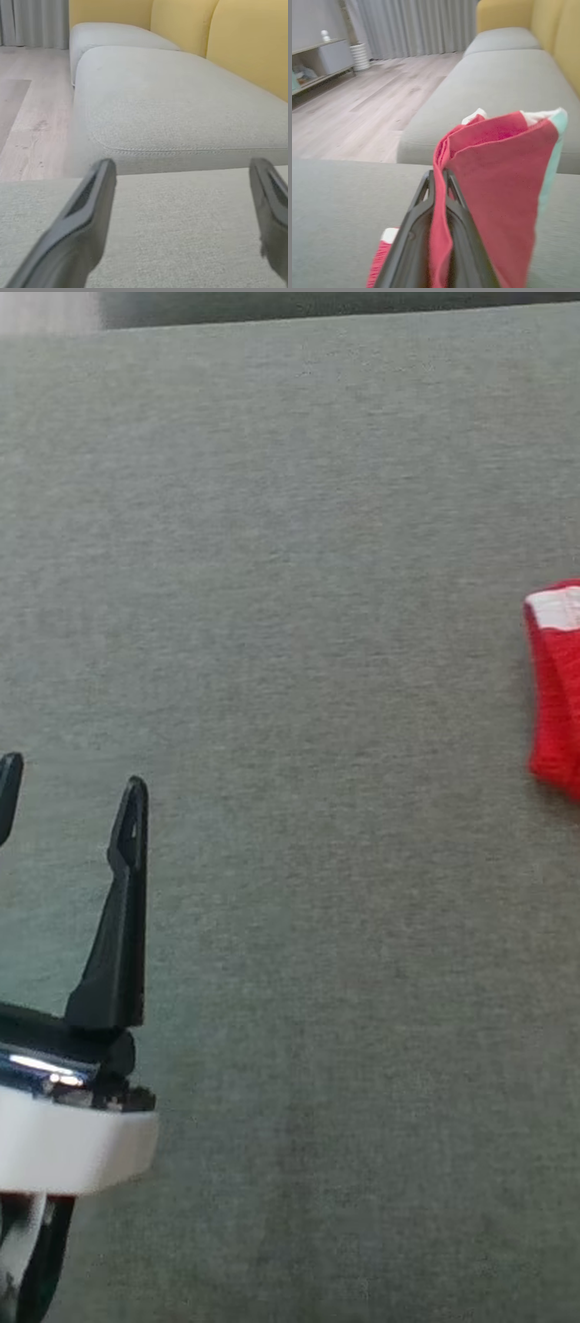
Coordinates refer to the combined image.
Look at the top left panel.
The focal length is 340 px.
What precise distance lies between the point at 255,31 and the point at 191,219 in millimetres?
1063

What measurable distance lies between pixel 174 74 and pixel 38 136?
713 mm

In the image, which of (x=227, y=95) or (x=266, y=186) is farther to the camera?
(x=227, y=95)

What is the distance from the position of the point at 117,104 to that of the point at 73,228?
2.155 feet

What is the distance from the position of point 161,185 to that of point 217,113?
34.7 centimetres

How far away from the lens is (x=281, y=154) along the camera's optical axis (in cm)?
61.7

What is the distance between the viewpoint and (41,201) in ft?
1.13

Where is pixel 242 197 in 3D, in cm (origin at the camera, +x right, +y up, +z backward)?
(10.6, -5.7, -35.8)

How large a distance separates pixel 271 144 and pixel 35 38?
10.713 feet

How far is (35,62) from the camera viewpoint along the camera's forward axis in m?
2.74

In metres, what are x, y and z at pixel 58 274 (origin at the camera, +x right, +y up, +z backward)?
(-0.017, -0.026, -0.069)

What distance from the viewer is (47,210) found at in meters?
0.33

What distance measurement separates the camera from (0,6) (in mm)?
3283

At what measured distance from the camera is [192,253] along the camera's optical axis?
0.880 feet

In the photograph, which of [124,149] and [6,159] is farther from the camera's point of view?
[6,159]

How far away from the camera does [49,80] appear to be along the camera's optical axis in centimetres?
227.4

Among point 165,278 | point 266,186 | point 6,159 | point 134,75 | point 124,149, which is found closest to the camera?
point 266,186

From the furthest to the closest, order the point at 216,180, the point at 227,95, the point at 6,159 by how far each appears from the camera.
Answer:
the point at 6,159 → the point at 227,95 → the point at 216,180

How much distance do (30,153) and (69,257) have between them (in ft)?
4.22

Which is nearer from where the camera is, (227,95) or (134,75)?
(227,95)

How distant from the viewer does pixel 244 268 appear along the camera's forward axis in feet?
0.83

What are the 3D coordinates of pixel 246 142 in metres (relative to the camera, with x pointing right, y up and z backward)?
(0.190, 0.002, -0.616)

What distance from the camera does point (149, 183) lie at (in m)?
0.39
